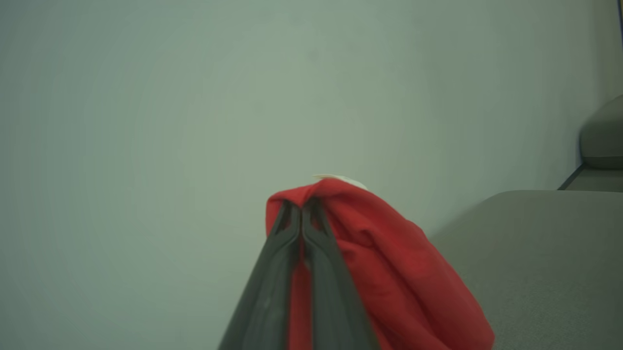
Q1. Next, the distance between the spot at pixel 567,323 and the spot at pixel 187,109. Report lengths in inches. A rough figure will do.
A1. 25 in

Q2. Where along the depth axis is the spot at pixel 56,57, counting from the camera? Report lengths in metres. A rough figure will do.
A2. 0.33 m

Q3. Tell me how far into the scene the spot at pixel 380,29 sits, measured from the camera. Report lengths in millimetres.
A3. 521 mm

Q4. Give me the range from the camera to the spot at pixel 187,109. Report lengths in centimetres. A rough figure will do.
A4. 41 cm

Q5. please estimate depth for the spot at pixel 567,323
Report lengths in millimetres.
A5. 290 mm

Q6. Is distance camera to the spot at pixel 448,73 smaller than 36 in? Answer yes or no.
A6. Yes

